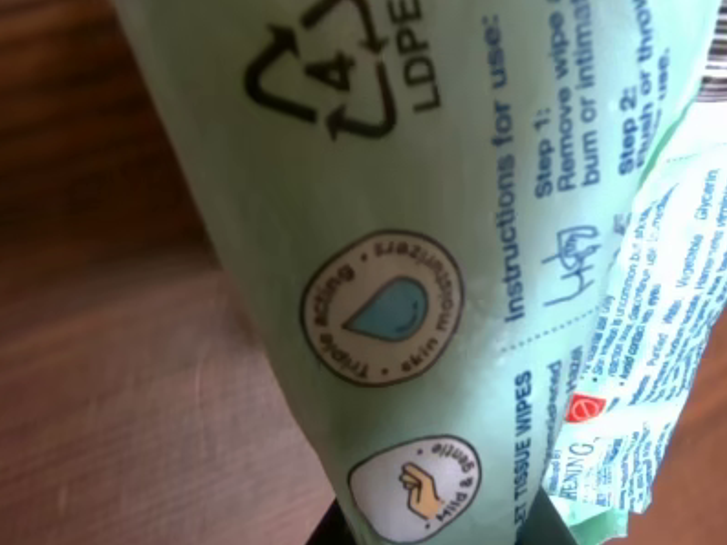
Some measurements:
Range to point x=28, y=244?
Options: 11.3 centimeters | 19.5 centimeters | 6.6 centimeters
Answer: 11.3 centimeters
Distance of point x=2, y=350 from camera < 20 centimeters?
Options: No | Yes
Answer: Yes
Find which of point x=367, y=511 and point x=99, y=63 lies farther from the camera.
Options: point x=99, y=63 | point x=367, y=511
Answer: point x=99, y=63
